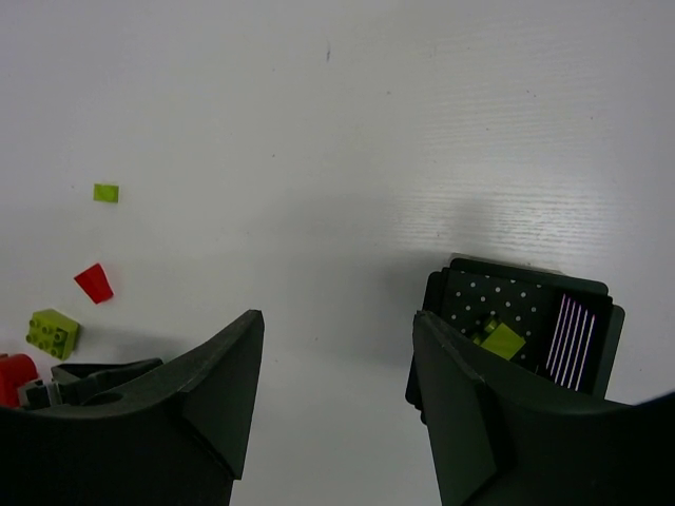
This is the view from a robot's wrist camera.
From the camera's view, relative to the yellow-green brick @ (54,331), the black basket @ (575,316) is on the right.
the depth move for the yellow-green brick @ (54,331) to reach the black basket @ (575,316), relative to the camera, is closer
